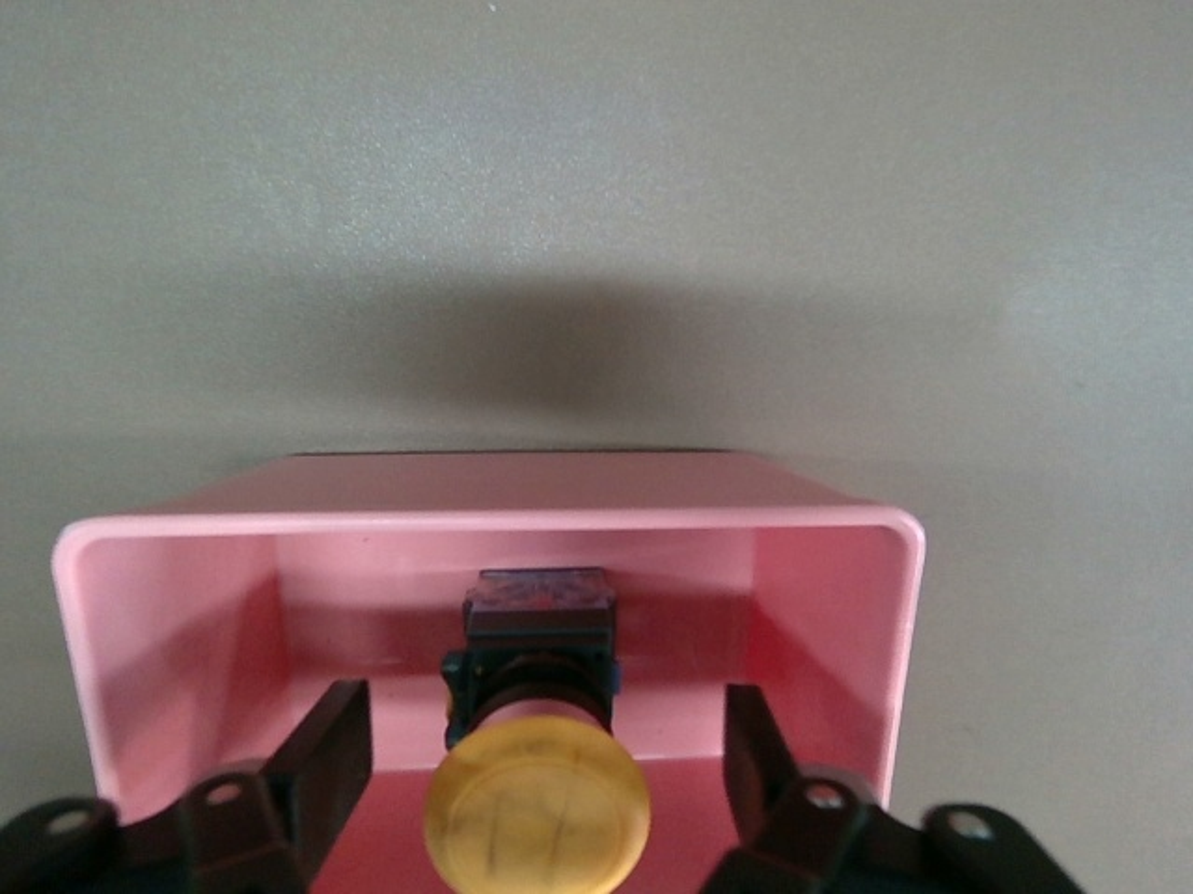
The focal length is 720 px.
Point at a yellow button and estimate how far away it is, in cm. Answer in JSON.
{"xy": [535, 801], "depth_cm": 11.6}
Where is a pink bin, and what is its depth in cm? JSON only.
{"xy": [217, 604], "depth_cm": 15.3}
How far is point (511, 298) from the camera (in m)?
0.179
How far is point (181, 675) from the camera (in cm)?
13.9
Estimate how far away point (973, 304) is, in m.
0.190
